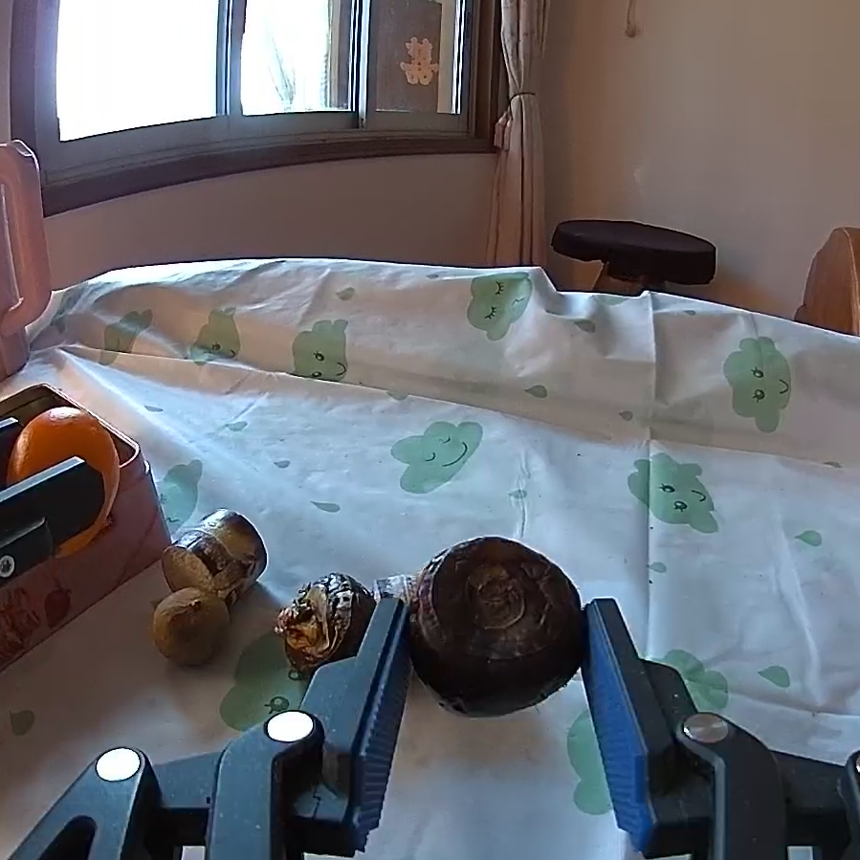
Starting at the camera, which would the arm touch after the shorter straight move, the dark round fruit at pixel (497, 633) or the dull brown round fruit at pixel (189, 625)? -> the dark round fruit
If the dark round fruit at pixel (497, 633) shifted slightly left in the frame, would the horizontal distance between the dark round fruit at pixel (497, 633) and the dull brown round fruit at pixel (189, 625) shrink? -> yes
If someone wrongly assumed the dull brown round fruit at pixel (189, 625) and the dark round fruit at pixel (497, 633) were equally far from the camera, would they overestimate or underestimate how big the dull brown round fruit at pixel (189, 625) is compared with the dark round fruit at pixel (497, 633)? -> underestimate
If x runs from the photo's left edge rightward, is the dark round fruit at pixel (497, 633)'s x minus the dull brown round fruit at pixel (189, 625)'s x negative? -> no
